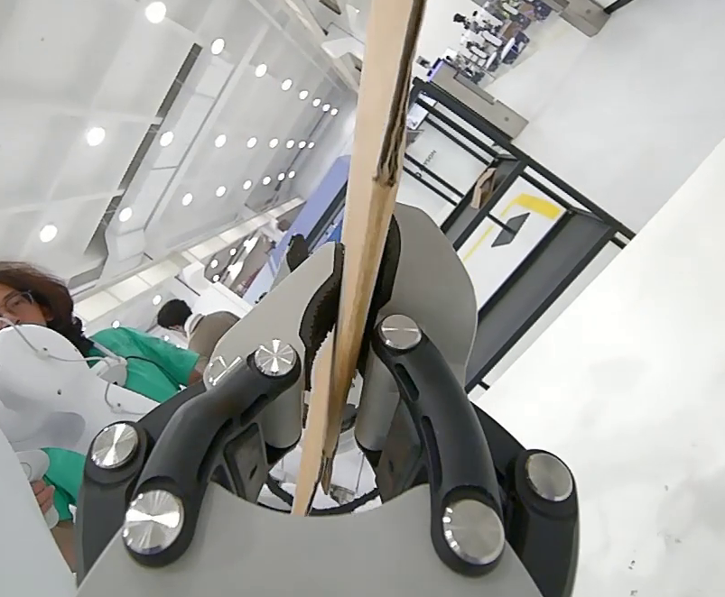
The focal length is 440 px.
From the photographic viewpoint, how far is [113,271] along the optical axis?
5264 millimetres

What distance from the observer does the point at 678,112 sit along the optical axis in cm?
194.4

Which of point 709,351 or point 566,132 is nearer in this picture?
point 709,351

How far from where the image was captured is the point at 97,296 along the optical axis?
5075mm

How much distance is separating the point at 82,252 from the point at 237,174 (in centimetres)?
227.3

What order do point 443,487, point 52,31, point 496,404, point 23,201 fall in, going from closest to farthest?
point 443,487
point 496,404
point 52,31
point 23,201

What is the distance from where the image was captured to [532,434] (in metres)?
0.565

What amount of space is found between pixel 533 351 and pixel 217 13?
5376mm

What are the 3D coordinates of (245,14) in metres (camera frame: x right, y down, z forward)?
(-1.478, -3.379, 4.762)

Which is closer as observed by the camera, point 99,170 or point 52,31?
point 52,31

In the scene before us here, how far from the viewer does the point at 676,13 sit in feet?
8.260

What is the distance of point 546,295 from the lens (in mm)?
1434

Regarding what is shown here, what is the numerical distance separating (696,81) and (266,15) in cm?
480.0

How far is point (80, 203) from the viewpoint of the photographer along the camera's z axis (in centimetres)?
437.0

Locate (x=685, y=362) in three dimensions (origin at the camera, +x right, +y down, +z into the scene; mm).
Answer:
(300, 63, 433)

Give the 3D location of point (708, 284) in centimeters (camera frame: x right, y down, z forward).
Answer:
(34.5, -1.0, 45.4)

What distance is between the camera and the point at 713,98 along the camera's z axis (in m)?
1.769

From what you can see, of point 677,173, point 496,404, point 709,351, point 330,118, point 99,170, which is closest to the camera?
point 709,351

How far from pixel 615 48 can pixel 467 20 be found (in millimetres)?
2460

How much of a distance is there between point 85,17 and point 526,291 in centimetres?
411.1

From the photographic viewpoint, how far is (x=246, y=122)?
5694mm

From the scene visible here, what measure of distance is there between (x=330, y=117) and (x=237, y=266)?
2.568 meters

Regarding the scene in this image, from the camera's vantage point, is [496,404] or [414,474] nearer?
[414,474]
